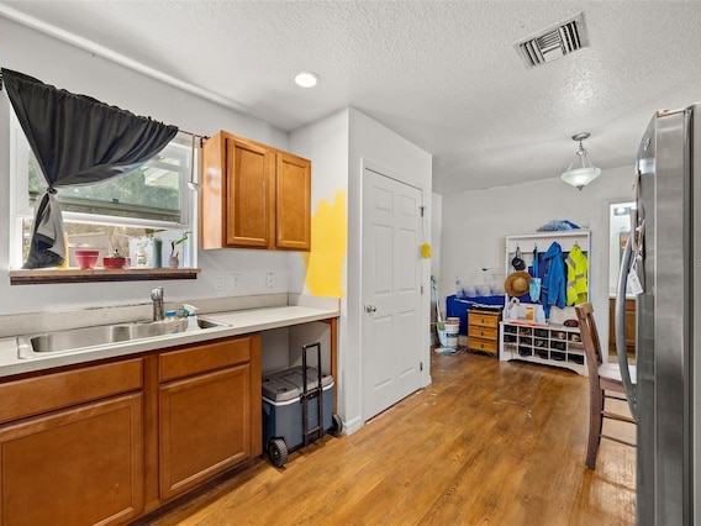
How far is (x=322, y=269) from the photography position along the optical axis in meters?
2.63

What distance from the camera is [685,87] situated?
2197 mm

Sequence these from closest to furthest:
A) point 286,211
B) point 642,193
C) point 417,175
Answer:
point 642,193 < point 286,211 < point 417,175

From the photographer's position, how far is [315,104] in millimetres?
2438

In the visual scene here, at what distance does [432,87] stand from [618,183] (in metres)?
3.31

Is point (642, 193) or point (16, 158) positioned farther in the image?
point (16, 158)

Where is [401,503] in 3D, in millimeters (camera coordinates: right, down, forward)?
(274, 1295, 1752)

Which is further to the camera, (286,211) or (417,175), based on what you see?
(417,175)

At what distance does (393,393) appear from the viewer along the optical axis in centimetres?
293

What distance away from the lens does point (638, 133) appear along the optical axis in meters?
2.98

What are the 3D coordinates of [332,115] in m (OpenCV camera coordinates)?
(-0.15, -1.18, 2.58)

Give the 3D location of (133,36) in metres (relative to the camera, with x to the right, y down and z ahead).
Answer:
(-1.17, -1.22, 1.73)

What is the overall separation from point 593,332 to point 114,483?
9.35ft

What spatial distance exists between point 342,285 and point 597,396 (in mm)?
1808

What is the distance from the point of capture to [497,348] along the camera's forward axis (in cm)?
448

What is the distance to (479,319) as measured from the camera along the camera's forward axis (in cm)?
469

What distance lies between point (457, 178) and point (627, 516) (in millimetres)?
3861

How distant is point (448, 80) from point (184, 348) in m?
2.29

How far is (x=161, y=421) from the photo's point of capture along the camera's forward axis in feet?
5.15

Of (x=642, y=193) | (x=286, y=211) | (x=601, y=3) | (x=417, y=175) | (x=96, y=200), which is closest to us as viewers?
(x=642, y=193)

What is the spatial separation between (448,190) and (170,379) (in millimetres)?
4833

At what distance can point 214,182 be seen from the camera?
7.17 ft

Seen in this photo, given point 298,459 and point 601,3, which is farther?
point 298,459
